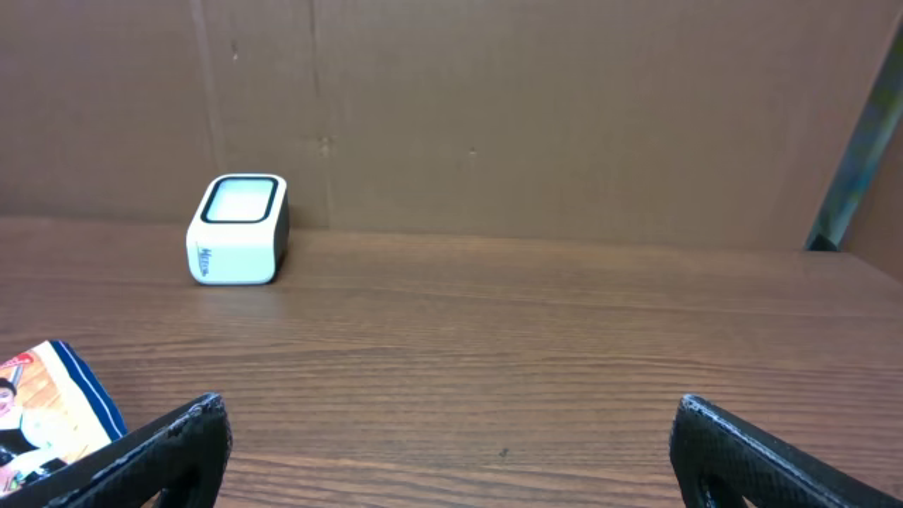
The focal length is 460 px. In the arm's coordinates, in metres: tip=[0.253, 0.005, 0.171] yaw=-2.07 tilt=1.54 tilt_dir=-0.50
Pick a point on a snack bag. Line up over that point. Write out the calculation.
Snack bag: at (51, 409)
Spot straight below the gripper: below the image
Error right in the image ≈ -0.238 m
Error up in the image ≈ 0.133 m
Image right, in the arm's axes = (cos(yaw), sin(yaw)) = (cos(-2.07), sin(-2.07)) = (-0.479, -0.878)
Image up, in the arm's axes = (-sin(yaw), cos(yaw)) = (0.878, -0.479)
Move = error right × image right + error up × image up = -0.238 × (-0.479, -0.878) + 0.133 × (0.878, -0.479) = (0.231, 0.145) m
Target = tip + move = (0.253, 0.005) + (0.231, 0.145) = (0.484, 0.150) m
Distance to move = √(0.231² + 0.145²) = 0.273 m
Lined up already (within 0.02 m)? 0.273 ≥ 0.02, so no
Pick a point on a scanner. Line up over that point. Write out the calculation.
Scanner: at (236, 230)
Spot straight below the gripper: below the image
Error right in the image ≈ -0.219 m
Error up in the image ≈ 0.365 m
Image right, in the arm's axes = (cos(yaw), sin(yaw)) = (cos(-2.07), sin(-2.07)) = (-0.479, -0.878)
Image up, in the arm's axes = (-sin(yaw), cos(yaw)) = (0.878, -0.479)
Move = error right × image right + error up × image up = -0.219 × (-0.479, -0.878) + 0.365 × (0.878, -0.479) = (0.425, 0.017) m
Target = tip + move = (0.253, 0.005) + (0.425, 0.017) = (0.678, 0.022) m
Distance to move = √(0.425² + 0.017²) = 0.425 m
Lined up already (within 0.02 m)? 0.425 ≥ 0.02, so no
